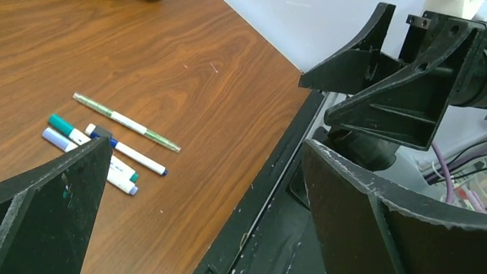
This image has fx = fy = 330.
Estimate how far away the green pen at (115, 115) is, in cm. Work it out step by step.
Physical size: about 15.3 cm
Opposite edges: (73, 94), (180, 149)
Size in the image = sqrt((180 - 73)^2 + (149 - 94)^2) = 120 px
Depth = focal length * physical size / size in the image = 330 * 15.3 / 120 = 42.1 cm
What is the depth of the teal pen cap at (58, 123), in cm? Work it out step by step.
Physical size: about 2.8 cm
Opposite edges: (50, 117), (70, 132)
Size in the image = sqrt((70 - 50)^2 + (132 - 117)^2) = 25 px
Depth = focal length * physical size / size in the image = 330 * 2.8 / 25 = 37.0 cm
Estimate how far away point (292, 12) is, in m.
0.784
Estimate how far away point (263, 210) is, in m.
0.464
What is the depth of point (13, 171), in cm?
32.7
